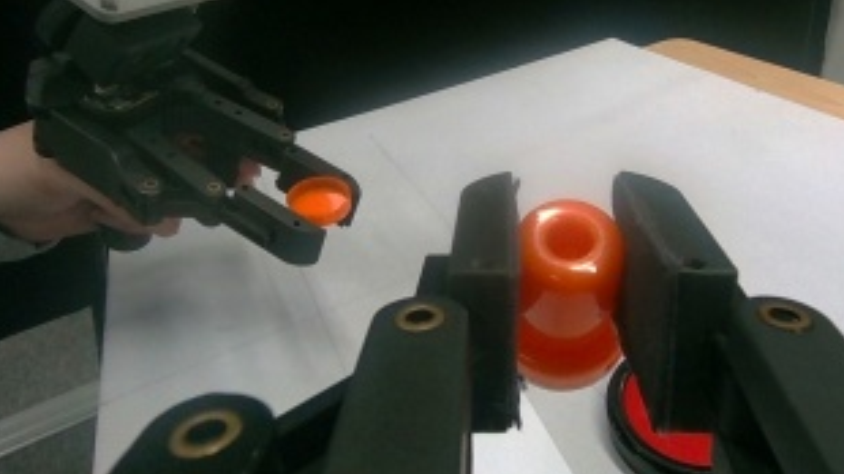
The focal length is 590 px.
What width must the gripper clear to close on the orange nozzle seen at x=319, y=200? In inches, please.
1.1 inches
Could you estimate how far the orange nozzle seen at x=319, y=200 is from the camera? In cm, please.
25.2 centimeters
